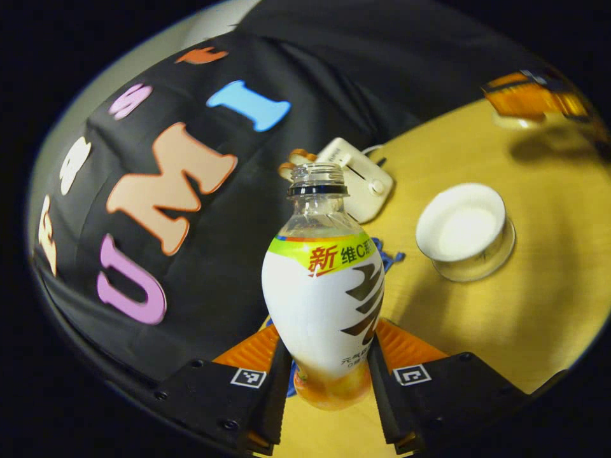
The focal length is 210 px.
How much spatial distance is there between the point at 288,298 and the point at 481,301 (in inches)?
6.80

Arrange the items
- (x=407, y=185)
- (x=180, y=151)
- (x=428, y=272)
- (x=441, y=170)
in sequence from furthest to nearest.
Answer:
(x=180, y=151) → (x=407, y=185) → (x=441, y=170) → (x=428, y=272)

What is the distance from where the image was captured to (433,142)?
1.354 feet

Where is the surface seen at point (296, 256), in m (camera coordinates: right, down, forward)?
(-0.004, 0.013, 0.082)

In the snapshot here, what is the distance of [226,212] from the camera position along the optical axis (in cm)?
59.7

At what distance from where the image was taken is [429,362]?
0.059m

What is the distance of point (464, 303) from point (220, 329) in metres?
0.681

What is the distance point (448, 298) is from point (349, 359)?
0.139m

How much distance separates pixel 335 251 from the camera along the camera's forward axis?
8.1 centimetres

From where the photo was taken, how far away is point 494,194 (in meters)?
0.123

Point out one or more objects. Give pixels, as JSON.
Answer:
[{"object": "uncapped water bottle", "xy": [322, 280]}, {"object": "white teacup", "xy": [463, 226]}]

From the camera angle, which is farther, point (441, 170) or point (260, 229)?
point (260, 229)

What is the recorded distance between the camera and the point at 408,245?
26.6 centimetres

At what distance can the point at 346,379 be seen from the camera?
93 millimetres

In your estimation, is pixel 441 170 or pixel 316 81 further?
pixel 316 81

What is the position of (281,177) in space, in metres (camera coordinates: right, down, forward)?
(-0.084, -0.198, 0.676)

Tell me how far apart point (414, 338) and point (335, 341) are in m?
0.050

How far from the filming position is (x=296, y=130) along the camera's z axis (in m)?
0.671
